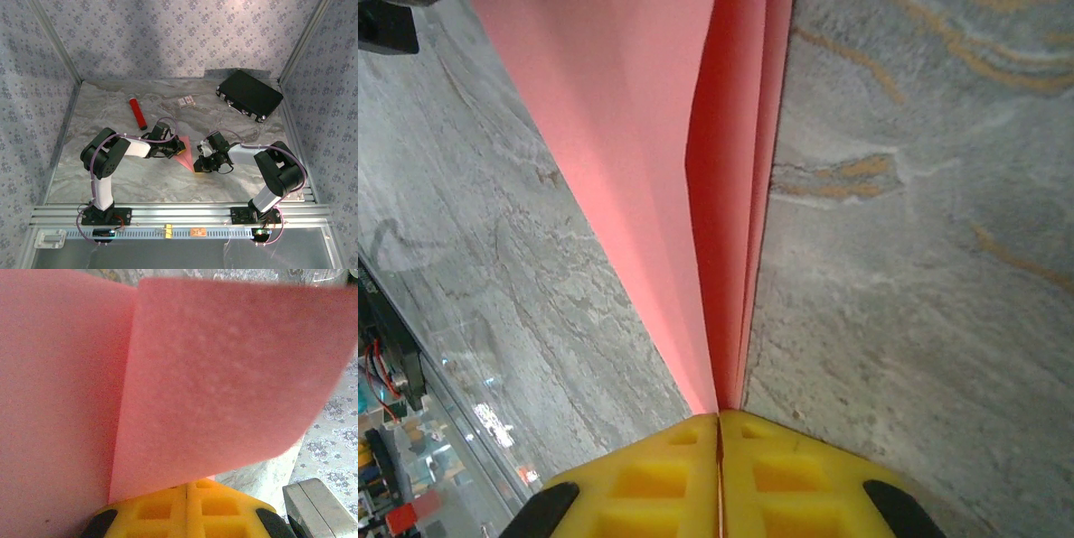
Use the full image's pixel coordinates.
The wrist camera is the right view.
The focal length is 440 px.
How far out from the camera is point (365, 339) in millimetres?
351

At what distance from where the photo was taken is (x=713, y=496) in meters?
0.06

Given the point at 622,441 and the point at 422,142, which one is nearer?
the point at 622,441

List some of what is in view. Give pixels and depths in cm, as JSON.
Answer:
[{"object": "layered paper", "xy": [695, 168], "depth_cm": 8.0}]

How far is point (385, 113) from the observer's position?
204mm

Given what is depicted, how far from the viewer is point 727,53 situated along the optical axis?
6.8 cm

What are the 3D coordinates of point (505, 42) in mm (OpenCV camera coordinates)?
(-56, -60, 114)

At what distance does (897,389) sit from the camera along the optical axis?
0.211 ft

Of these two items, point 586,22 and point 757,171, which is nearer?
point 757,171

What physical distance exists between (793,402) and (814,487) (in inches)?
0.55

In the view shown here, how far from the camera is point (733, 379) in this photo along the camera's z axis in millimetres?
87

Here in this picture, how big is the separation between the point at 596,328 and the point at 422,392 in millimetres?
299

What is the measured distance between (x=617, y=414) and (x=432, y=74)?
0.442 feet

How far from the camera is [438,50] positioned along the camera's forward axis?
14.4 cm

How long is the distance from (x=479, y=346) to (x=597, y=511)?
0.18 metres

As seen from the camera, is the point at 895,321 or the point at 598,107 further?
the point at 598,107

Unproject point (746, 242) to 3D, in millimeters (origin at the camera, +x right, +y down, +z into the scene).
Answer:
(5, -5, 76)

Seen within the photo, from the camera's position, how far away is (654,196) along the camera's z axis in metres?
0.09
